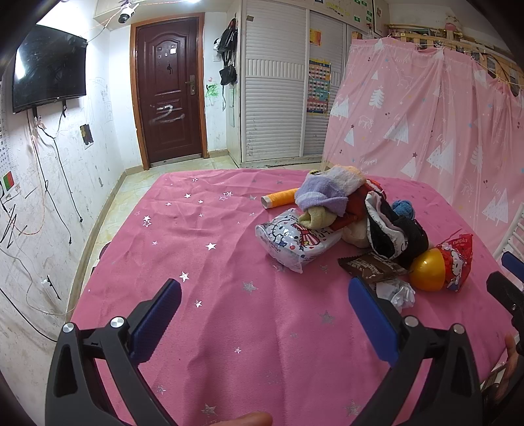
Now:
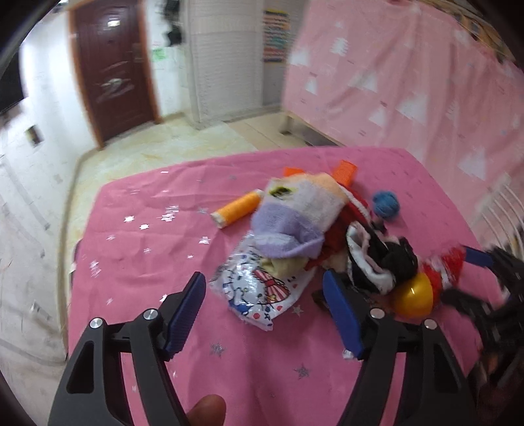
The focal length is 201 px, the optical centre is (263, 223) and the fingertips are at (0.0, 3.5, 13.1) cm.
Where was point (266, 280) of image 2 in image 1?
[302, 230]
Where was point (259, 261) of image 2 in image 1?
[298, 219]
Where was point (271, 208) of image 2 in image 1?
[310, 180]
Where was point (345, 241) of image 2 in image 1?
[364, 205]
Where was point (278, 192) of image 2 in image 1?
[316, 172]
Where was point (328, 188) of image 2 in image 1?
[352, 171]
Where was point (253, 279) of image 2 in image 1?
[292, 228]
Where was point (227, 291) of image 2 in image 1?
[270, 236]
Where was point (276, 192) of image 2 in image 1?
[314, 172]
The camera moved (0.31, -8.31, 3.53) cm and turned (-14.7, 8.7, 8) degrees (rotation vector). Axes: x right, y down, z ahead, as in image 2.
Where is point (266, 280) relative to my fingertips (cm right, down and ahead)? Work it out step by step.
Same point in image 1: (302, 230)
Lens distortion: small
Without the rotation = (302, 230) rotated by (14.7, -8.7, -8) degrees = (269, 175)
Parallax in y = 175 − 280 = -105 px
Pixels from centre = 175 − 223 = -48 px
Depth = (focal length × move down − pixels from centre × move ahead) / parallax = (201 × (-8.31) − (-48) × 3.53) / (-105) = (-1670.31 − (-169.44)) / (-105) = -1500.87 / (-105) = 14.3 cm
Right of the camera ≈ 0.3 cm
Down from the camera ≈ 4.2 cm
From the fingertips = (right, down, depth) − fingertips = (0.3, 4.2, 14.3) − (0.0, 3.5, 13.1) = (0.3, 0.7, 1.2) cm
Between the fingers? maybe
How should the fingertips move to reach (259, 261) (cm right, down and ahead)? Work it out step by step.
Same point in image 1: (298, 219)
Lens distortion: small
Without the rotation = (298, 219) rotated by (14.7, -8.7, -8) degrees = (263, 164)
Parallax in y = 164 − 261 = -97 px
Pixels from centre = 164 − 223 = -59 px
Depth = (focal length × move down − pixels from centre × move ahead) / parallax = (201 × (-8.31) − (-59) × 3.53) / (-97) = (-1670.31 − (-208.27)) / (-97) = -1462.04 / (-97) = 15.1 cm
Right of the camera = (x − centre x) × depth / focal length = (259 − 263) × 15.1 / 201 = -0.3 cm
Down from the camera = (y − centre y) × depth / focal length = (261 − 223) × 15.1 / 201 = 2.9 cm
From the fingertips = (right, down, depth) − fingertips = (-0.3, 2.9, 15.1) − (0.0, 3.5, 13.1) = (-0.3, -0.6, 2.0) cm
Between the fingers? no
